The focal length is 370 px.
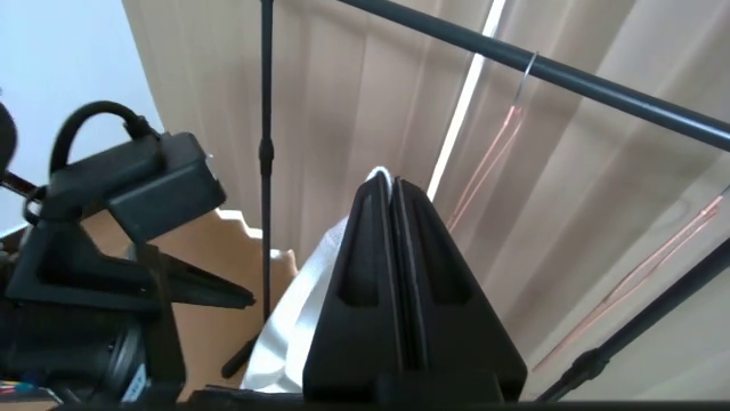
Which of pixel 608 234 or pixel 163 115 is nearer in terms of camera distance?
pixel 608 234

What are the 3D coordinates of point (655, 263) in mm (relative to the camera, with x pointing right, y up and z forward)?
(523, -102, 660)

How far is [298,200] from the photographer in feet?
4.277

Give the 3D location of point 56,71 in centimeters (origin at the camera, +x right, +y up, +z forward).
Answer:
(-108.7, 47.8, 130.3)

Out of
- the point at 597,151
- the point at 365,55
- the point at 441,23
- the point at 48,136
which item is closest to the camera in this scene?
the point at 441,23

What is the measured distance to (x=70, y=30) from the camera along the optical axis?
1267 millimetres

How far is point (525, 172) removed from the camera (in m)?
0.752

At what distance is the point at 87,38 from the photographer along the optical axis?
132.1 cm

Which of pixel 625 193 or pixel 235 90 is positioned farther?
pixel 235 90

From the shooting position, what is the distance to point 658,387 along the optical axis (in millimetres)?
815

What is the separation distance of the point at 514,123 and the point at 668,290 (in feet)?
1.288

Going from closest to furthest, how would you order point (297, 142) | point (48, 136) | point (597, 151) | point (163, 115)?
point (597, 151) → point (297, 142) → point (48, 136) → point (163, 115)

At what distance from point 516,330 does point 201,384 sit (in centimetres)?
100.2

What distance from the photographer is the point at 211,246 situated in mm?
1653

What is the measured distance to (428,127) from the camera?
840 millimetres

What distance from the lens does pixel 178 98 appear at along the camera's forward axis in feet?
4.760

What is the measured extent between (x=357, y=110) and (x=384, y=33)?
19.1cm

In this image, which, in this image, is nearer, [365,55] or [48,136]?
[365,55]

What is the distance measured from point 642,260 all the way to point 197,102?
4.640 feet

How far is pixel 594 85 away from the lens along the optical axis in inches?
14.93

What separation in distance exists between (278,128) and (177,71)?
515mm

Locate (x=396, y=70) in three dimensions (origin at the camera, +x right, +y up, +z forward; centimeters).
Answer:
(7.2, 29.6, 81.1)

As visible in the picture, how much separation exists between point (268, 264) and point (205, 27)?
744 millimetres
